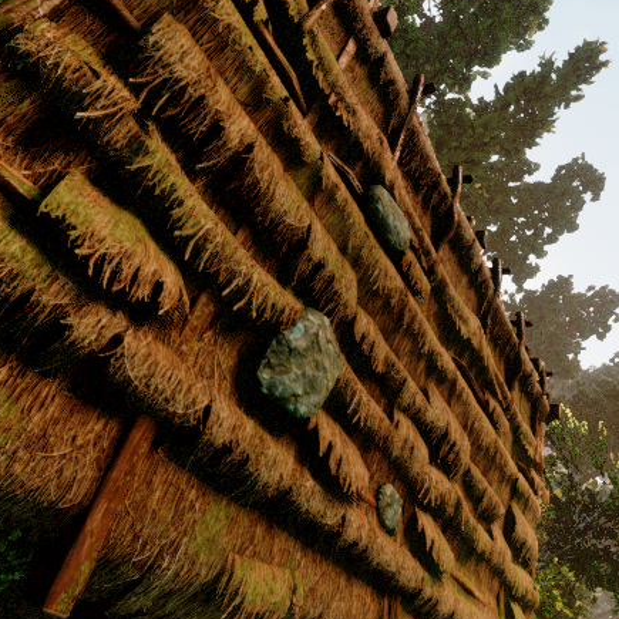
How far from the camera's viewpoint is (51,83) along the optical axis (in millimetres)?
2327

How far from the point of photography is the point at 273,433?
3.85 metres

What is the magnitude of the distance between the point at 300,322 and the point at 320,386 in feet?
1.94

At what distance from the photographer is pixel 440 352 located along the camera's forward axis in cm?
653

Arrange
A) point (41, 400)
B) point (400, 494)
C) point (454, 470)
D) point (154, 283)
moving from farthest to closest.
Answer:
point (454, 470), point (400, 494), point (154, 283), point (41, 400)

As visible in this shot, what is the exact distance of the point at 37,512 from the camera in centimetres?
240

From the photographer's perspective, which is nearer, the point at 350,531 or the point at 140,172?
the point at 140,172

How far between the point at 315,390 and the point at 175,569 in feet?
5.43

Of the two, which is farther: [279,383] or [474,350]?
[474,350]

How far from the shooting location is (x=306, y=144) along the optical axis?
420 centimetres

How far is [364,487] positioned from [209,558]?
1.82 meters

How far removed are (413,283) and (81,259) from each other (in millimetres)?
4281

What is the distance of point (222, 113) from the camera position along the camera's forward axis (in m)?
3.35

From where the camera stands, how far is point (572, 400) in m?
52.8

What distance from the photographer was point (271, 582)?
3704mm

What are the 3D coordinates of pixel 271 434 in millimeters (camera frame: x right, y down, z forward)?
(-333, 1011, 3807)

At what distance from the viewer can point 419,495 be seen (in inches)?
234

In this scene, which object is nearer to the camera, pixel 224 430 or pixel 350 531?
pixel 224 430

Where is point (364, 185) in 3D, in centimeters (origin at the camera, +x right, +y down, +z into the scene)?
(64, -150, 543)

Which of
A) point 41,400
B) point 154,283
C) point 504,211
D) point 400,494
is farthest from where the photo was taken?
point 504,211

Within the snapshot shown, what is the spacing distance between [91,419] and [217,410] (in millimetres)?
859

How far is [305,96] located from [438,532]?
5.47 metres

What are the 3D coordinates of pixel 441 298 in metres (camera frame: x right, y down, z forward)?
(1.97, -0.20, 7.15)
